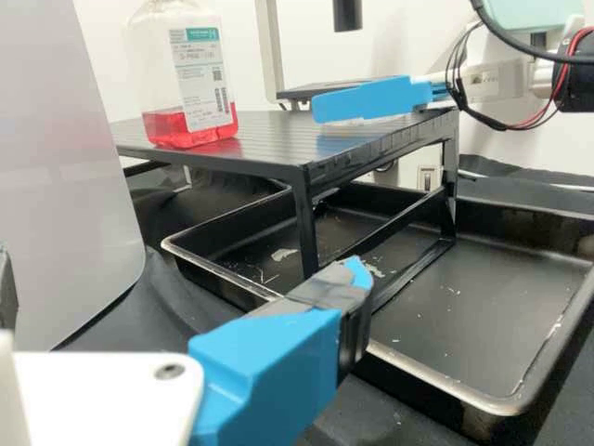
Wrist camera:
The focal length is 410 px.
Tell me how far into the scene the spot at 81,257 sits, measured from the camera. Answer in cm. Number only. 38.9
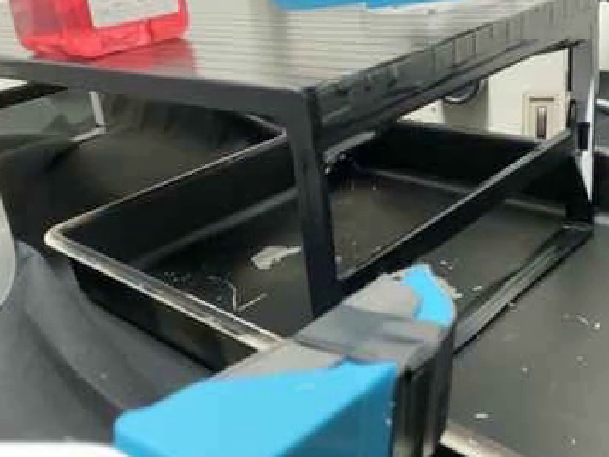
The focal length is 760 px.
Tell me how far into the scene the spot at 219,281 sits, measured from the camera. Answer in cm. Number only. 47.0
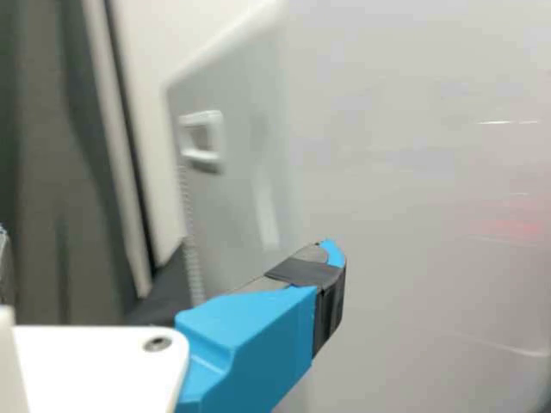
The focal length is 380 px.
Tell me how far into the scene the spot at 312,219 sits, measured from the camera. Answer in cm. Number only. 26.0
